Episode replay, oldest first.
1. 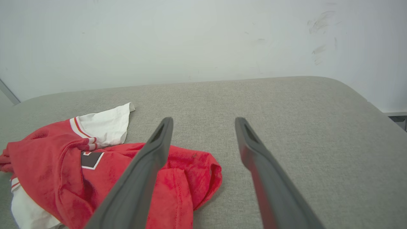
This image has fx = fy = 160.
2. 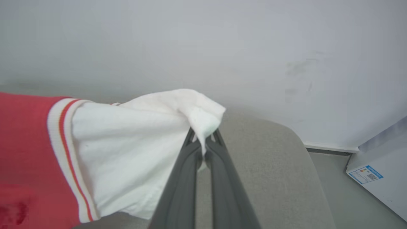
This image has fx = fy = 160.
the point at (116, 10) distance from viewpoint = 0.372 meters
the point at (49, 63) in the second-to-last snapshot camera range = 0.643 meters
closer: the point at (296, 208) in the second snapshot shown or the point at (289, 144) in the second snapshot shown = the point at (296, 208) in the second snapshot shown
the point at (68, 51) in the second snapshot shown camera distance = 0.453 meters
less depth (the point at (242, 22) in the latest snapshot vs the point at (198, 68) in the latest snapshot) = the point at (242, 22) in the latest snapshot
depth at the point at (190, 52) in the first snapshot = 0.576 meters
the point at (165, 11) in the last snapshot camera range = 0.371 meters
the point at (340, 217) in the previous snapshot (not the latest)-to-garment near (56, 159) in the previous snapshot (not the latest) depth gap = 0.027 meters
